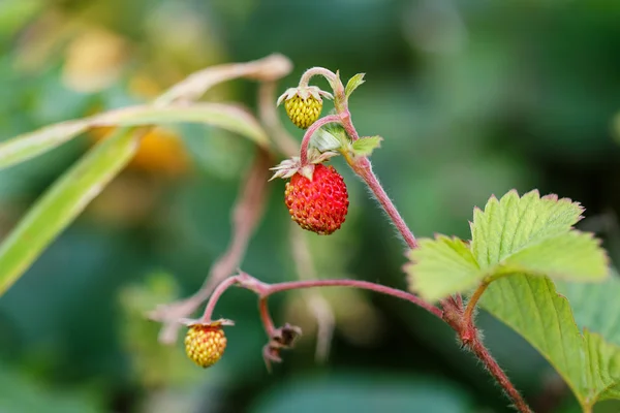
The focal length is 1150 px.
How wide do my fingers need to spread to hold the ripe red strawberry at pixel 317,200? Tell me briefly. 0.013 metres or so.
